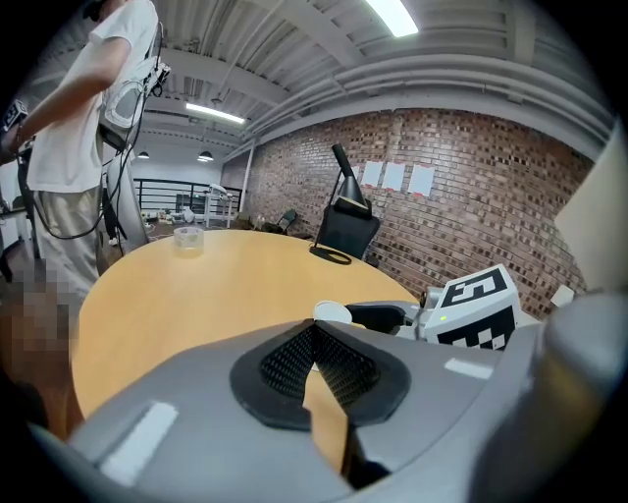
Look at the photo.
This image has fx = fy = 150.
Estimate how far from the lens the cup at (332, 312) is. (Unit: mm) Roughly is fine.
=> I'd estimate 205 mm.
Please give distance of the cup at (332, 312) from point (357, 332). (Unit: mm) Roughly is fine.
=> Around 121 mm, point to point.
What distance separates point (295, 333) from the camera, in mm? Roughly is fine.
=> I'd say 87 mm.
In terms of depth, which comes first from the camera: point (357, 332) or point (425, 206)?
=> Point (357, 332) sits closer.
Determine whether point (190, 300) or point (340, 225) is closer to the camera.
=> The nearer one is point (190, 300).
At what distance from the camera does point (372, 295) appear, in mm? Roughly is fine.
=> Approximately 462 mm.
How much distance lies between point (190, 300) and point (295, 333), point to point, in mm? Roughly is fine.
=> That's roughly 295 mm.
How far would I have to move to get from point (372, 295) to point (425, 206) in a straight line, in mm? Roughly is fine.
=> That's roughly 1321 mm.
